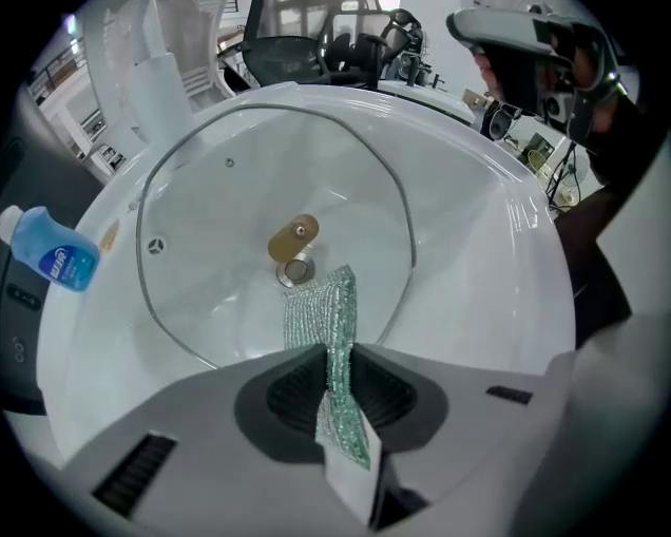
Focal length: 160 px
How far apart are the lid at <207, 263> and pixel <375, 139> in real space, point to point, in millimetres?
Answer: approx. 284 mm
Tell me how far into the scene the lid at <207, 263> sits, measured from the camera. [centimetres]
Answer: approx. 17.2 cm
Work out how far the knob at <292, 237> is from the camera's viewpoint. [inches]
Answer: approx. 6.7 in
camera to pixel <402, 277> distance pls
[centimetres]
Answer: approx. 24.3 cm
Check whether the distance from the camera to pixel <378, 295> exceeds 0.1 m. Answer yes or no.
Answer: yes
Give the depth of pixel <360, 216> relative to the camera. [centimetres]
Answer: approx. 27.9 cm
